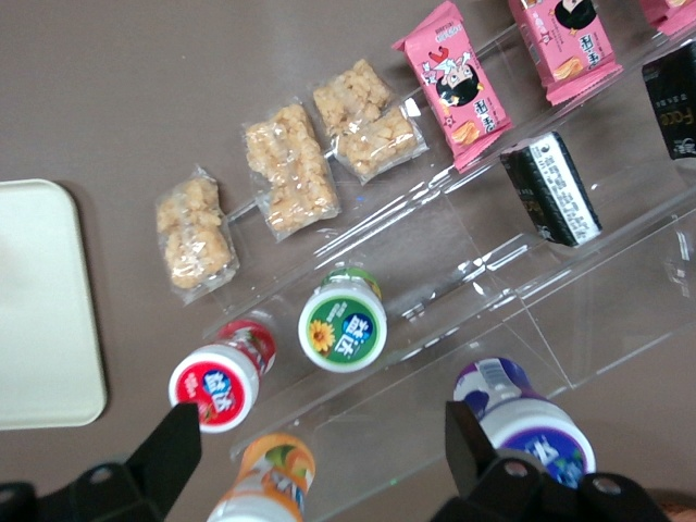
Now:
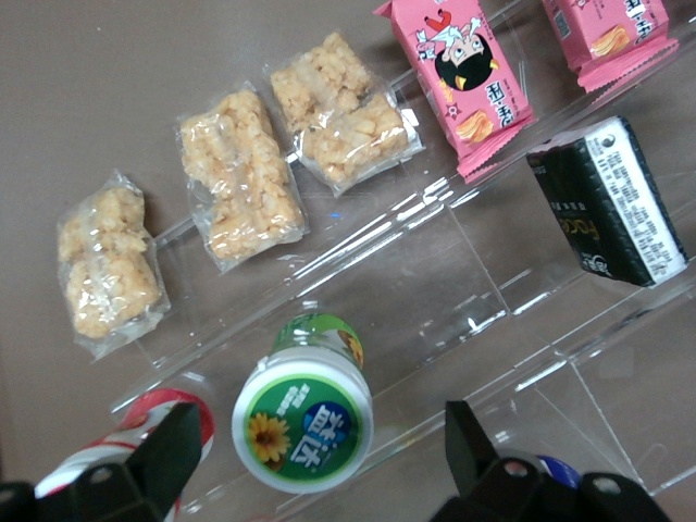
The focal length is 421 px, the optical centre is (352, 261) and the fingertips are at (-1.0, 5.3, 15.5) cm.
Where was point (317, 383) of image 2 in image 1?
[351, 301]
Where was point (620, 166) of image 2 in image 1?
[553, 165]
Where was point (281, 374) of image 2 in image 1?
[329, 296]
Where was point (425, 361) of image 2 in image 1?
[426, 305]
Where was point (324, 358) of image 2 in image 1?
[356, 288]
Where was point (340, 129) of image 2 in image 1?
[366, 135]
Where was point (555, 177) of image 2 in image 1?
[515, 172]
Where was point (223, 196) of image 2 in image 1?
[278, 184]
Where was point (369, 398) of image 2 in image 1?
[384, 314]
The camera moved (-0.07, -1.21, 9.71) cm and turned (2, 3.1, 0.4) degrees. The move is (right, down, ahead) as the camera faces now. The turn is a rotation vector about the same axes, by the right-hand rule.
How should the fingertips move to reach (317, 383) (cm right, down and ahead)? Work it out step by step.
In image 1: (351, 301)
Lens distortion: small
Without the rotation = (351, 301) rotated by (-2, -3.1, -0.4) degrees = (328, 316)
Shift in y = 316 - 383 = -67 px
Pixels from centre = 316 - 261 = 55 px
Depth = (focal length * move down - pixels from centre * move ahead) / shift = (421 * (-1.21) - 55 * 9.71) / (-67) = (-509.41 - 534.05) / (-67) = -1043.46 / (-67) = 15.6 cm
Right of the camera = (x - centre x) * depth / focal length = (317 - 352) * 15.6 / 421 = -1.3 cm
Down from the camera = (y - centre y) * depth / focal length = (383 - 261) * 15.6 / 421 = 4.5 cm
Offset = (right, down, depth) - fingertips = (-1.3, 4.5, 15.6) - (-1.0, 5.3, 15.5) = (-0.3, -0.8, 0.1) cm
Between the fingers? yes
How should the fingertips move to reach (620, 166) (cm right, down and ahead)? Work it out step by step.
In image 1: (553, 165)
Lens distortion: small
Without the rotation = (553, 165) rotated by (-2, -3.1, -0.4) degrees = (524, 181)
Shift in x = 524 - 620 = -96 px
Pixels from centre = 524 - 352 = 172 px
Depth = (focal length * move right - pixels from centre * move ahead) / shift = (421 * (-0.07) - 172 * 9.71) / (-96) = (-29.47 - 1670.12) / (-96) = -1699.59 / (-96) = 17.7 cm
Right of the camera = (x - centre x) * depth / focal length = (620 - 352) * 17.7 / 421 = 11.3 cm
Down from the camera = (y - centre y) * depth / focal length = (166 - 261) * 17.7 / 421 = -4.0 cm
Offset = (right, down, depth) - fingertips = (11.3, -4.0, 17.7) - (-1.0, 5.3, 15.5) = (12.3, -9.3, 2.2) cm
Between the fingers? no
